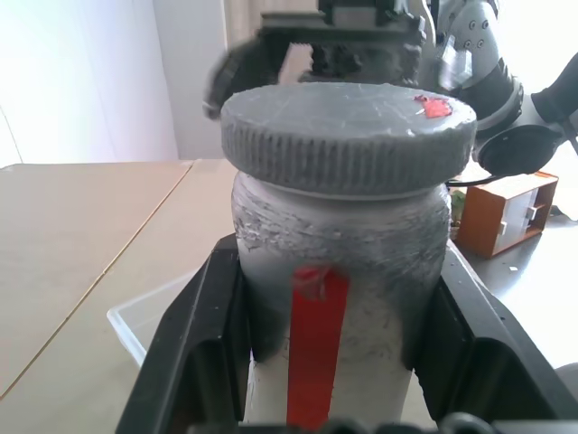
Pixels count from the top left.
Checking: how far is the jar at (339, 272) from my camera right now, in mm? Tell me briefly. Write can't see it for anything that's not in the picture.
About 60 mm from the camera.
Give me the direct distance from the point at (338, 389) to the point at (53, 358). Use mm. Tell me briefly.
291 mm or so.
